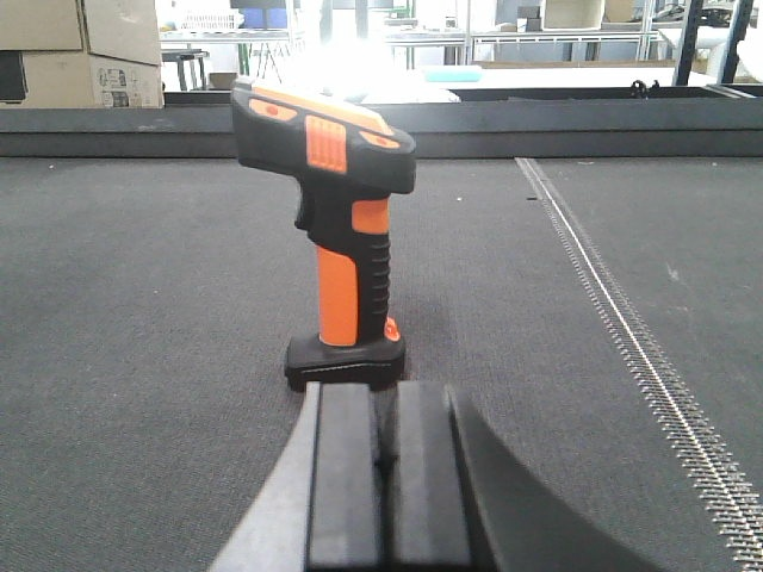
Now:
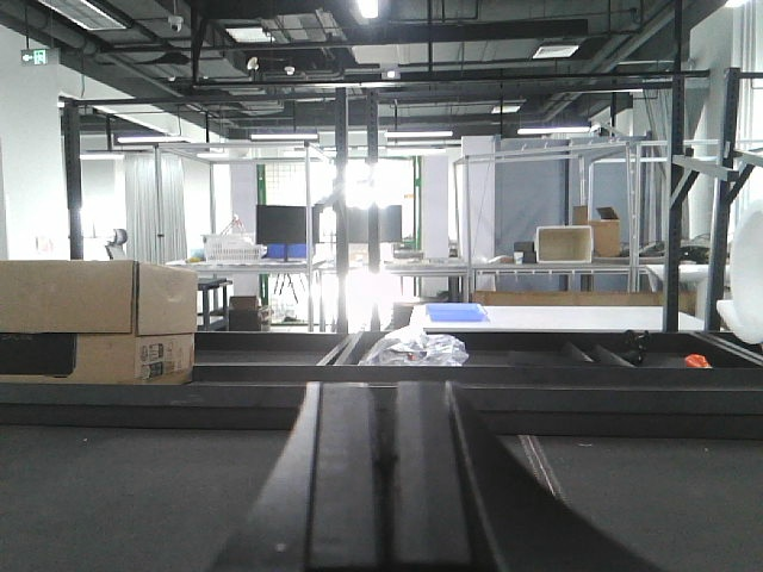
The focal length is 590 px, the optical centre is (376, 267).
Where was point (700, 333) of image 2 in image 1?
[711, 85]
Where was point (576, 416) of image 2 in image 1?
[579, 135]
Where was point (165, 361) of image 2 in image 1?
[129, 92]
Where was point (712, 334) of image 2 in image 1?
[724, 86]
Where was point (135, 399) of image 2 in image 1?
[99, 125]
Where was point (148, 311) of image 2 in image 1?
[99, 26]
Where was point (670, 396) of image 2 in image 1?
[685, 109]
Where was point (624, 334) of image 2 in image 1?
[631, 87]
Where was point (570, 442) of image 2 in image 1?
[570, 162]
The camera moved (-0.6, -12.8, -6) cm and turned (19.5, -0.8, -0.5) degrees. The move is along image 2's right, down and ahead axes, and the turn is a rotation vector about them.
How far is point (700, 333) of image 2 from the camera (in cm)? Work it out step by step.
Match in image 1: (711, 85)
Lens distortion: small
Corrected for the turn = (711, 85) rotated by (-19.5, 0.8, 0.5) degrees = (708, 294)
Shift in y = 294 - 333 = -39 px
Pixels from centre = 294 - 267 = 27 px
Depth = (focal length * move down - pixels from centre * move ahead) / shift = (590 * (-12.8) - 27 * (-6)) / (-39) = (-7552 - (-162)) / (-39) = -7390 / (-39) = 189.5 cm
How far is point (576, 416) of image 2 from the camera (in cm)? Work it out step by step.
Match in image 1: (579, 135)
Lens distortion: small
Corrected for the turn = (579, 135) rotated by (-19.5, 0.8, 0.5) degrees = (585, 340)
Shift in y = 340 - 416 = -76 px
Pixels from centre = 340 - 267 = 73 px
Depth = (focal length * move down - pixels from centre * move ahead) / shift = (590 * (-12.8) - 73 * (-6)) / (-76) = (-7552 - (-438)) / (-76) = -7114 / (-76) = 93.6 cm
